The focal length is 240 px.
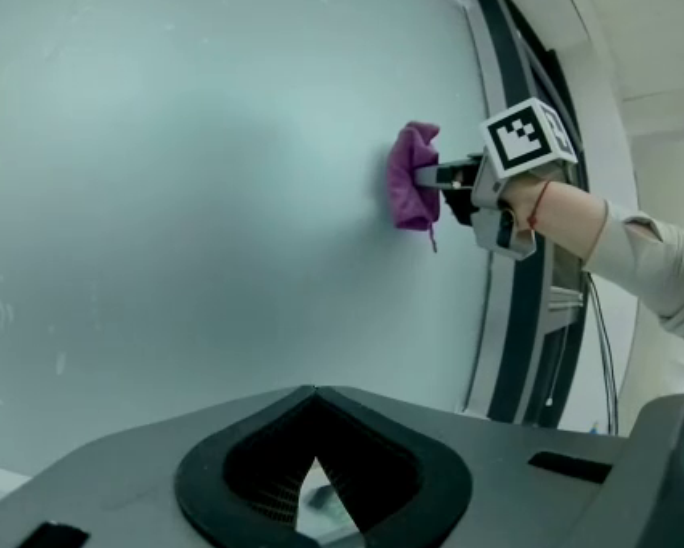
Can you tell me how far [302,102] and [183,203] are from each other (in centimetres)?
19.0

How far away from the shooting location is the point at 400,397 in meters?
0.384

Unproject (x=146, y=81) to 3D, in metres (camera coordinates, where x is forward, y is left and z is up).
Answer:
(0.163, 0.198, 0.207)

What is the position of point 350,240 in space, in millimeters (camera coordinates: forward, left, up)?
(307, -12, 43)

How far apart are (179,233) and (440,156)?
1.404ft

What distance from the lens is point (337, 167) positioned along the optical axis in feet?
0.955

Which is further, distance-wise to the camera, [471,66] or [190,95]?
[471,66]

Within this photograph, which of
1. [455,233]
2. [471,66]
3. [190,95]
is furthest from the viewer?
[471,66]

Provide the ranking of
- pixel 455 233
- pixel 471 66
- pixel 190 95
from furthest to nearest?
pixel 471 66 → pixel 455 233 → pixel 190 95

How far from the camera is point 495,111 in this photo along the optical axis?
19.38 inches

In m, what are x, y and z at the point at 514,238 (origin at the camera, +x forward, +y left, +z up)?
(0.255, -0.200, 0.039)

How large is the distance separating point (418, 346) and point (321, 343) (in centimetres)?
18.6

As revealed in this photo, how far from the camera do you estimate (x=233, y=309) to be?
0.233 meters

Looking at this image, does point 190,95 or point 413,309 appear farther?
point 413,309

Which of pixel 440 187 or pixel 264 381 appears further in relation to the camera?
pixel 440 187

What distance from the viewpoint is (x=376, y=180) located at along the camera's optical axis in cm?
32.5

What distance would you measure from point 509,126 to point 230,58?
31.3 centimetres

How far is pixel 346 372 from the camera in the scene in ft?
1.035

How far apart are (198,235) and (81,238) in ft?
0.385

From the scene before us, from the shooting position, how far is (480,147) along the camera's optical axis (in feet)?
1.586

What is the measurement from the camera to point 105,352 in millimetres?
164

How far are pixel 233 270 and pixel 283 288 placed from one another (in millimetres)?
58

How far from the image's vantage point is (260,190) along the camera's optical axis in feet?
0.792
